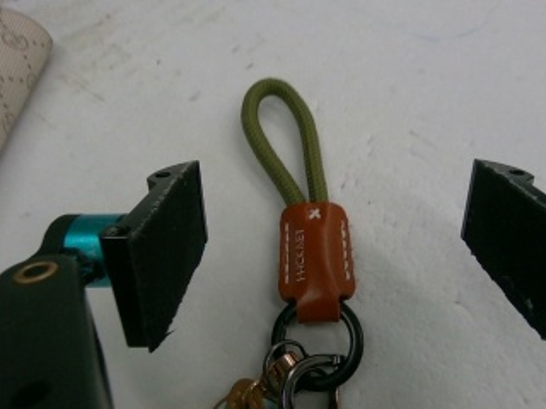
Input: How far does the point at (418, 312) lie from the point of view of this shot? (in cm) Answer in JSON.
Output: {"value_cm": 11.7}
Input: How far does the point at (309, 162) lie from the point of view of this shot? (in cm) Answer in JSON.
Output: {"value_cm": 14.7}
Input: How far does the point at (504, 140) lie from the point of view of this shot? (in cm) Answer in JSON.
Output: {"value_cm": 15.6}
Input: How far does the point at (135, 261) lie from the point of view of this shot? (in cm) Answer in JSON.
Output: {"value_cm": 7.3}
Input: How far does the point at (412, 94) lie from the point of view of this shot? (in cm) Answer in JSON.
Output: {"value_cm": 17.2}
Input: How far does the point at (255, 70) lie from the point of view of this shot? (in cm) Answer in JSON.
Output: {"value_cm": 18.1}
